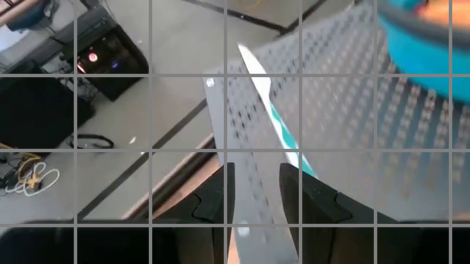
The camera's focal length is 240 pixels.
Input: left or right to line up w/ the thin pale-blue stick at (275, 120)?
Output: Right, judging by the image.
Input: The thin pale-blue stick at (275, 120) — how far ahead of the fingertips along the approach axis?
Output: About 10.9 centimetres along the axis.
